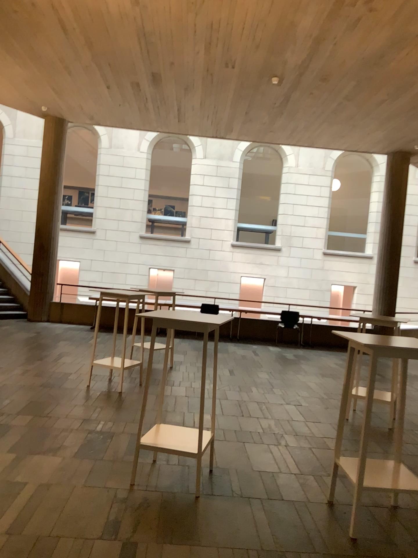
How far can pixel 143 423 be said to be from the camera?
4406 mm

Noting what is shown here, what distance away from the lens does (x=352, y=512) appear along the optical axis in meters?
2.69

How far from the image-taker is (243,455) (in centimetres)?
384

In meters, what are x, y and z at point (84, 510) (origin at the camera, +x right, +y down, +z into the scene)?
(-0.75, 1.40, 2.78)

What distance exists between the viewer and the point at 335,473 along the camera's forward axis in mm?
3291

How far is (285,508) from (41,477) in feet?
5.41

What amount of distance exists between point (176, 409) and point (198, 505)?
1.92m

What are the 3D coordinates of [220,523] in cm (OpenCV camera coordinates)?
(6, 148, 279)

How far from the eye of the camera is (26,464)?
3.33 m

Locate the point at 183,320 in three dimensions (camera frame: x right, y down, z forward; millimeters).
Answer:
(-191, 304, 3268)

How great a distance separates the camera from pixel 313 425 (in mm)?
4730

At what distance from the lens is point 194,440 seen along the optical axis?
11.0 ft

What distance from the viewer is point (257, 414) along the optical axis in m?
4.93

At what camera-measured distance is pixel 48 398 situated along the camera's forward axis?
4.78 metres
